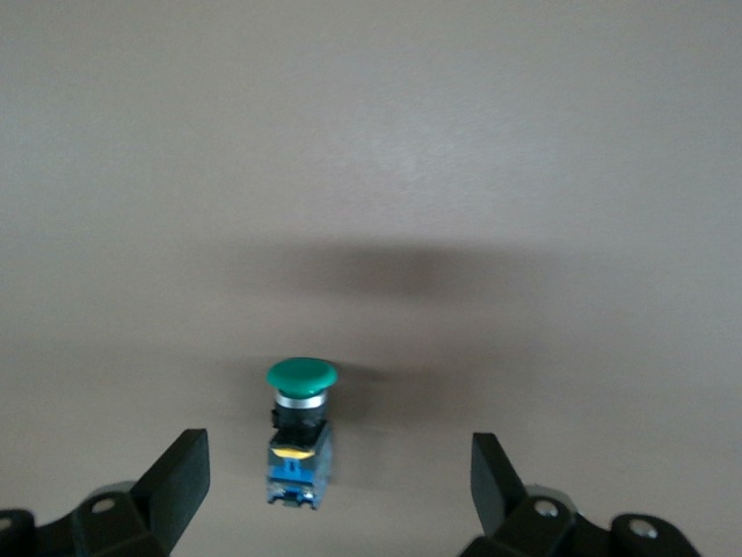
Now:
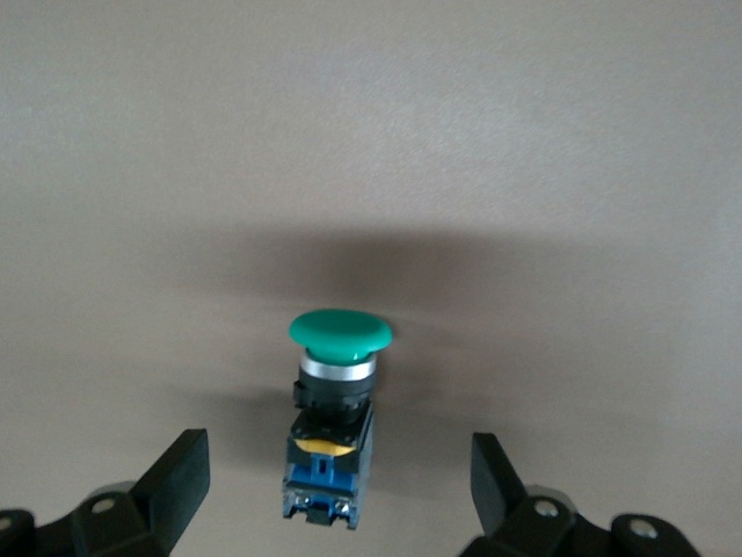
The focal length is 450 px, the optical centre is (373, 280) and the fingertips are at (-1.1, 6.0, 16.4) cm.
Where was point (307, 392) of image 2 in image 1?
[280, 417]
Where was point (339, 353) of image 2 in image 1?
[299, 391]
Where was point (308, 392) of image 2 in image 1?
[281, 417]
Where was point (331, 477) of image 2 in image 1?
[298, 473]
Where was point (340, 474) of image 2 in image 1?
[304, 471]
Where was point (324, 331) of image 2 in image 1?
[289, 377]
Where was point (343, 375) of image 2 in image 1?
[303, 404]
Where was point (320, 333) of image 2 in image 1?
[287, 379]
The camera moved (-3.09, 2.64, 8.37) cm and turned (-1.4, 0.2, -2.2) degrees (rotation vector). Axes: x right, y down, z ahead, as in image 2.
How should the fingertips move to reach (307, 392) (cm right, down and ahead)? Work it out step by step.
Same point in image 1: (280, 417)
Lens distortion: small
With the camera's turn undone = (280, 417) rotated by (1.4, -0.2, 2.2) degrees = (274, 402)
Disparity in x = 274 - 307 = -33 px
Pixels from centre = 274 - 373 = -99 px
Depth = (focal length * move right - pixels from centre * move ahead) / disparity = (450 * (-3.09) - (-99) * 8.37) / (-33) = (-1390.5 - (-828.63)) / (-33) = -561.87 / (-33) = 17.0 cm
Right of the camera = (x - centre x) * depth / focal length = (307 - 373) * 17.0 / 450 = -2.5 cm
Down from the camera = (y - centre y) * depth / focal length = (392 - 280) * 17.0 / 450 = 4.2 cm
Offset = (right, down, depth) - fingertips = (-2.5, 4.2, 17.0) - (-1.1, 6.0, 16.4) = (-1.4, -1.8, 0.6) cm
Between the fingers? maybe
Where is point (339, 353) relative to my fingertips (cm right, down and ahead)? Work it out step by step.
Same point in image 1: (299, 391)
Lens distortion: small
With the camera's turn undone = (299, 391) rotated by (1.4, -0.2, 2.2) degrees = (294, 377)
Disparity in x = 294 - 339 = -45 px
Pixels from centre = 294 - 373 = -79 px
Depth = (focal length * move right - pixels from centre * move ahead) / disparity = (450 * (-3.09) - (-79) * 8.37) / (-45) = (-1390.5 - (-661.23)) / (-45) = -729.27 / (-45) = 16.2 cm
Right of the camera = (x - centre x) * depth / focal length = (339 - 373) * 16.2 / 450 = -1.2 cm
Down from the camera = (y - centre y) * depth / focal length = (353 - 280) * 16.2 / 450 = 2.6 cm
Offset = (right, down, depth) - fingertips = (-1.2, 2.6, 16.2) - (-1.1, 6.0, 16.4) = (-0.1, -3.4, -0.2) cm
Between the fingers? no
